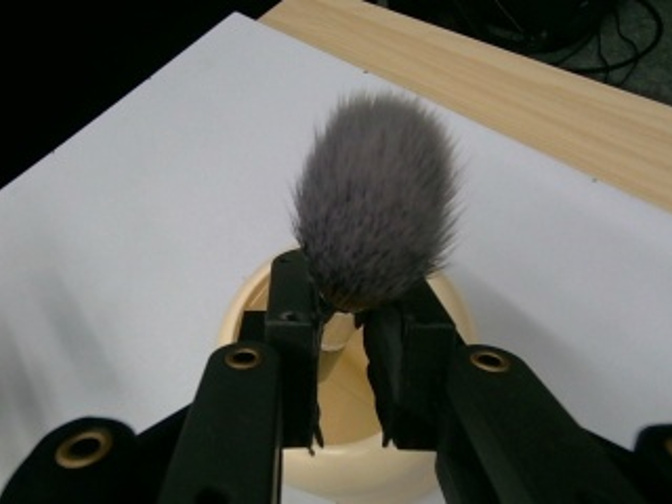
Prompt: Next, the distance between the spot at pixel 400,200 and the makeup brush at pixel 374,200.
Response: Roughly 0.4 centimetres

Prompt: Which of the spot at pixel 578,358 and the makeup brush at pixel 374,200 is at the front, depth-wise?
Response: The makeup brush at pixel 374,200

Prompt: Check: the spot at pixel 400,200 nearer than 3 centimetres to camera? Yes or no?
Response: No

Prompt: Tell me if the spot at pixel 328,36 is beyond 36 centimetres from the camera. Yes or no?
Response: Yes

